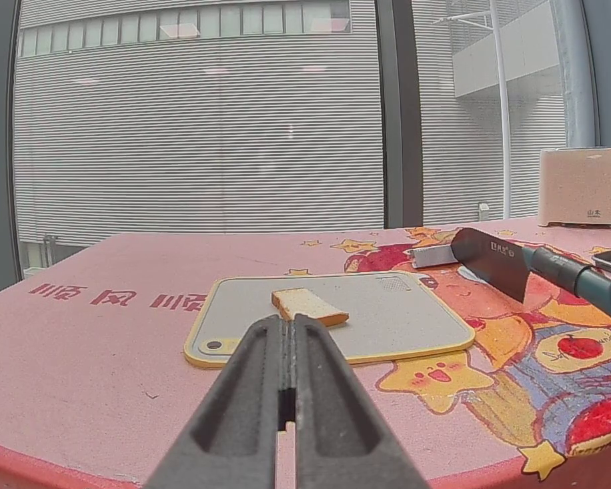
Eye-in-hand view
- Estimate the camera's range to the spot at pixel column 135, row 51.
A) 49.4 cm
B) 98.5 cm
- B)
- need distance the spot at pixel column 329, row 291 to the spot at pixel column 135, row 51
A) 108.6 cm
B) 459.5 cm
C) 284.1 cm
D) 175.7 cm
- A)
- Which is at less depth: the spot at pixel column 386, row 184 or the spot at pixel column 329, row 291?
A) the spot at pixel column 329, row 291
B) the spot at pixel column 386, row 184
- A)
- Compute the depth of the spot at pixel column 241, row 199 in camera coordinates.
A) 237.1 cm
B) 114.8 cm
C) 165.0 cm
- B)
